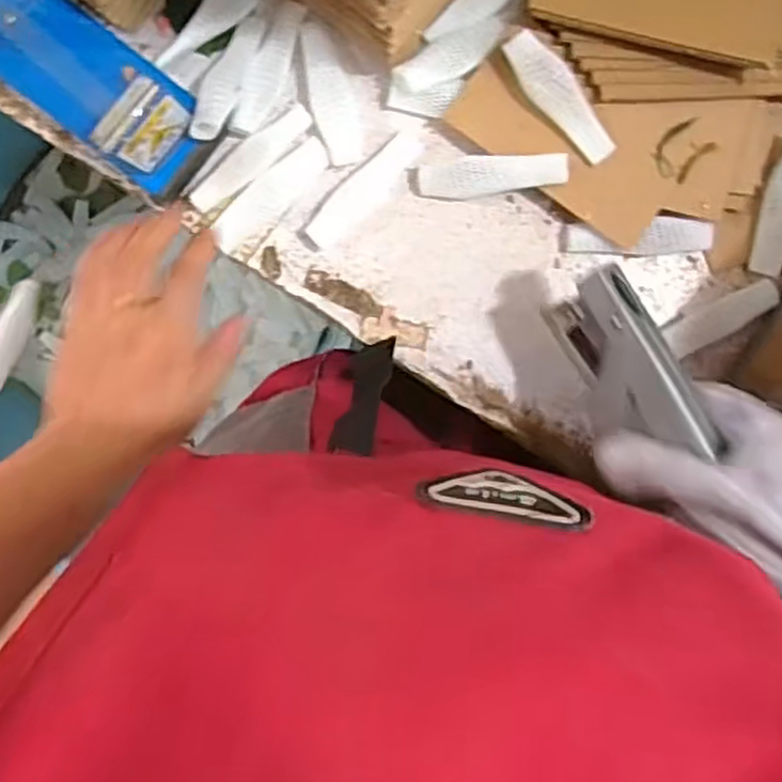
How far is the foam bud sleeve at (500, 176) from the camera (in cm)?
48.3
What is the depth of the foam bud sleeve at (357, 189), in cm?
49.4
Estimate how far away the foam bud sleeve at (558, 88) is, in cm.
47.0
